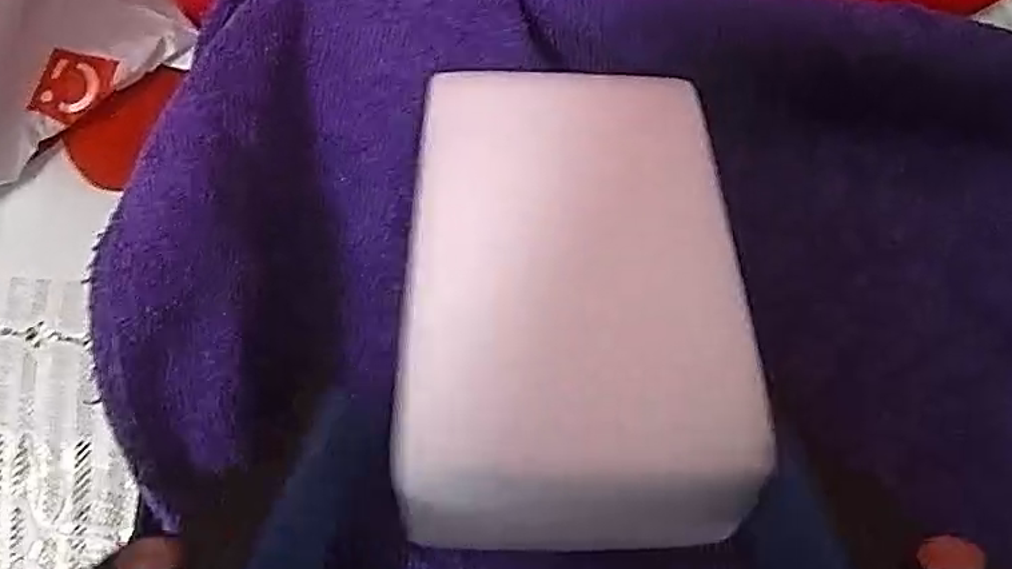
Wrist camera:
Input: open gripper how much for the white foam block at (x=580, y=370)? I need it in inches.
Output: Around 1.9 inches, I'd say.
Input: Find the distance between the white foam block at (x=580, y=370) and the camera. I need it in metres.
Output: 0.107 metres.
